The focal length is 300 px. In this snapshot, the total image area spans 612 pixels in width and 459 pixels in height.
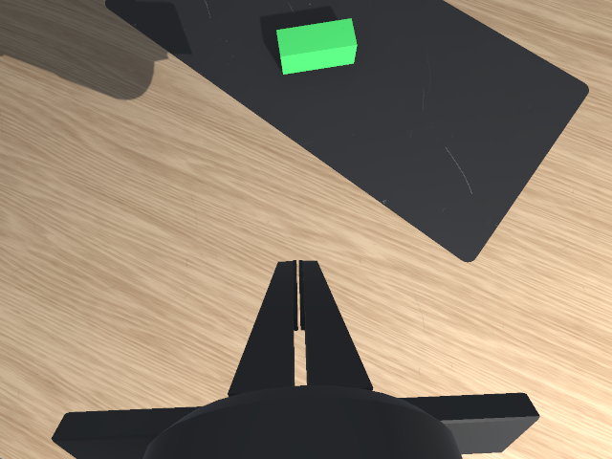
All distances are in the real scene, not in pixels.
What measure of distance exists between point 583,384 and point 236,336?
0.974ft

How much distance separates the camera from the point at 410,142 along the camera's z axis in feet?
0.951

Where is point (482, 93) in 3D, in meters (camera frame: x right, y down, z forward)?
(0.176, -0.136, 0.297)

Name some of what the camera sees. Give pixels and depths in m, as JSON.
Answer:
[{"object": "block", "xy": [316, 46], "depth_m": 0.284}]

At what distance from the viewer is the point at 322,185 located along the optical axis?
28.6cm

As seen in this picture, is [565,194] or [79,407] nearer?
[79,407]

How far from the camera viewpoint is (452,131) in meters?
0.291

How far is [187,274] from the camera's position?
10.82 inches

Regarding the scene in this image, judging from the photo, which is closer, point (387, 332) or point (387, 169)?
point (387, 332)

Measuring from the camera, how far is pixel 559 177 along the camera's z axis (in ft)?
0.921

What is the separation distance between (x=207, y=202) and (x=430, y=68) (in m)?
0.263

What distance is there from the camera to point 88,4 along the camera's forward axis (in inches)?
13.03

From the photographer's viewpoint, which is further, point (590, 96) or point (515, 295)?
point (590, 96)

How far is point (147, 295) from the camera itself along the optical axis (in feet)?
0.894

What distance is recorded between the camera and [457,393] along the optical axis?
0.822 feet

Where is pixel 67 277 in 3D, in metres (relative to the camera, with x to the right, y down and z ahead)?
(-0.223, 0.045, 0.278)

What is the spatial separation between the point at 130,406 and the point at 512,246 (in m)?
0.367

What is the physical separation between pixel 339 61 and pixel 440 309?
0.847 ft
